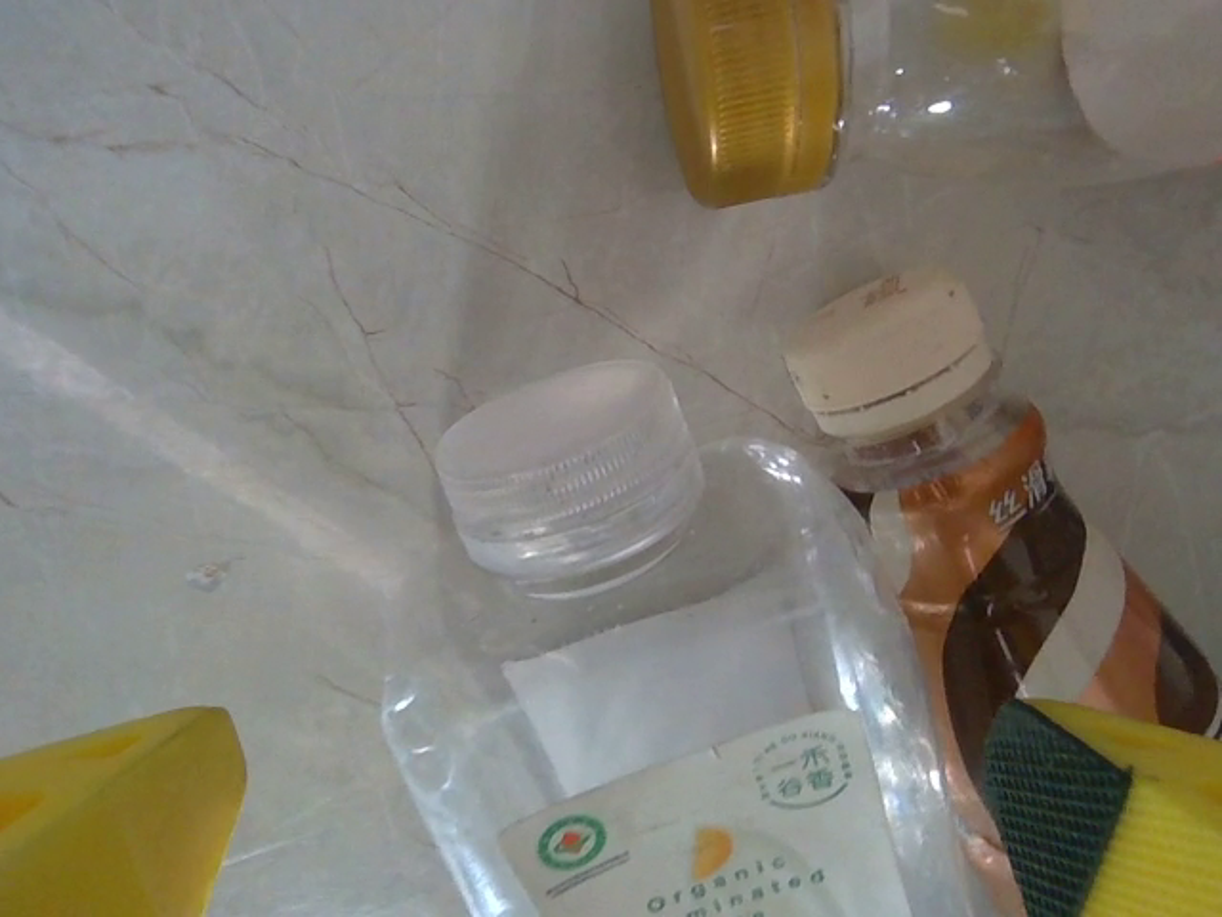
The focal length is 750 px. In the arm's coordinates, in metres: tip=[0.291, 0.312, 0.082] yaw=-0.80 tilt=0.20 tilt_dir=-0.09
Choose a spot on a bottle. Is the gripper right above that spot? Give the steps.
Bottle: pixel (566, 763)
Going straight down, the gripper lands at: (561, 528)
Offset right in the picture ≈ -0.005 m
Offset up in the picture ≈ -0.021 m
Picture right, in the arm's axes = (cos(yaw), sin(yaw)) = (cos(-0.80), sin(-0.80)) = (0.697, -0.717)
Picture up, in the arm's axes = (-sin(yaw), cos(yaw)) = (0.717, 0.697)
Move = offset right × picture right + offset up × picture up = -0.005 × (0.697, -0.717) + (-0.021) × (0.717, 0.697) = (-0.019, -0.011) m
Target = tip + move = (0.291, 0.312) + (-0.019, -0.011) = (0.272, 0.301) m
Distance to move = √((-0.019)² + (-0.011)²) = 0.022 m
Lined up (within 0.02 m)? 0.022 ≥ 0.02, so no
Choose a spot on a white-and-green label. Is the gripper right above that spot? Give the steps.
White-and-green label: pixel (760, 826)
Going straight down, the gripper lands at: (561, 528)
Offset right in the picture ≈ 0.027 m
Offset up in the picture ≈ -0.035 m
Picture right, in the arm's axes = (cos(yaw), sin(yaw)) = (cos(-0.80), sin(-0.80)) = (0.697, -0.717)
Picture up, in the arm's axes = (-sin(yaw), cos(yaw)) = (0.717, 0.697)
Move = offset right × picture right + offset up × picture up = 0.027 × (0.697, -0.717) + (-0.035) × (0.717, 0.697) = (-0.006, -0.044) m
Target = tip + move = (0.291, 0.312) + (-0.006, -0.044) = (0.285, 0.268) m
Distance to move = √((-0.006)² + (-0.044)²) = 0.044 m
Lined up (within 0.02 m)? 0.044 ≥ 0.02, so no
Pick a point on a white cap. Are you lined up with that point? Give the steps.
White cap: pixel (898, 348)
Going straight down, the gripper lands at: (561, 528)
Offset right in the picture ≈ 0.052 m
Offset up in the picture ≈ 0.041 m
Picture right, in the arm's axes = (cos(yaw), sin(yaw)) = (cos(-0.80), sin(-0.80)) = (0.697, -0.717)
Picture up, in the arm's axes = (-sin(yaw), cos(yaw)) = (0.717, 0.697)
Move = offset right × picture right + offset up × picture up = 0.052 × (0.697, -0.717) + 0.041 × (0.717, 0.697) = (0.066, -0.009) m
Target = tip + move = (0.291, 0.312) + (0.066, -0.009) = (0.357, 0.303) m
Distance to move = √(0.066² + (-0.009)²) = 0.067 m
Lined up (within 0.02 m)? 0.067 ≥ 0.02, so no
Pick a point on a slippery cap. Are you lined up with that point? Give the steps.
Slippery cap: pixel (749, 67)
Going straight down, the gripper lands at: (561, 528)
Offset right in the picture ≈ 0.023 m
Offset up in the picture ≈ 0.080 m
Picture right, in the arm's axes = (cos(yaw), sin(yaw)) = (cos(-0.80), sin(-0.80)) = (0.697, -0.717)
Picture up, in the arm's axes = (-sin(yaw), cos(yaw)) = (0.717, 0.697)
Move = offset right × picture right + offset up × picture up = 0.023 × (0.697, -0.717) + 0.080 × (0.717, 0.697) = (0.073, 0.039) m
Target = tip + move = (0.291, 0.312) + (0.073, 0.039) = (0.364, 0.351) m
Distance to move = √(0.073² + 0.039²) = 0.083 m
Lined up (within 0.02 m)? 0.083 ≥ 0.02, so no
